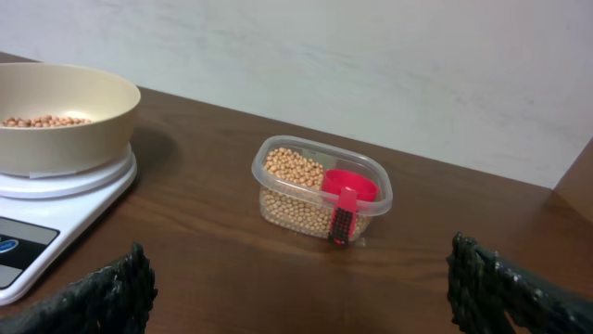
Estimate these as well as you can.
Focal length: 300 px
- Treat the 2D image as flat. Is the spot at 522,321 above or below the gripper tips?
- Below
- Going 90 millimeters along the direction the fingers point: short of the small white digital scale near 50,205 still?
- Yes
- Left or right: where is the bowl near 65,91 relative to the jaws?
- Left
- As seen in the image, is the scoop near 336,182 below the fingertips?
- No
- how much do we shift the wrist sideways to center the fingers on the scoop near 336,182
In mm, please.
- 50 millimeters to the right
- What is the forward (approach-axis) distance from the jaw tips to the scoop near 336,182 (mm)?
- Approximately 251 millimeters
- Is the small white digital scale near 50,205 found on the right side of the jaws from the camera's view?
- No
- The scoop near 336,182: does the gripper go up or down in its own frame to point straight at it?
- Down
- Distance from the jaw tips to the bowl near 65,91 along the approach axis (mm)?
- Approximately 287 millimeters
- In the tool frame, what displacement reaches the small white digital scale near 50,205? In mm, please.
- 228 millimeters to the left, 78 millimeters down, 164 millimeters forward
